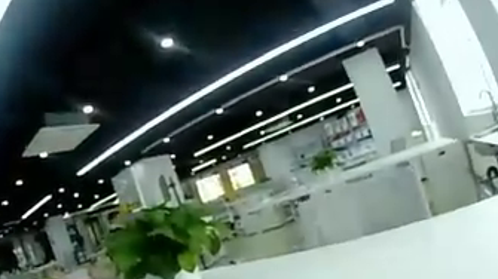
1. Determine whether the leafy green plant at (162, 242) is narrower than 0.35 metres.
yes
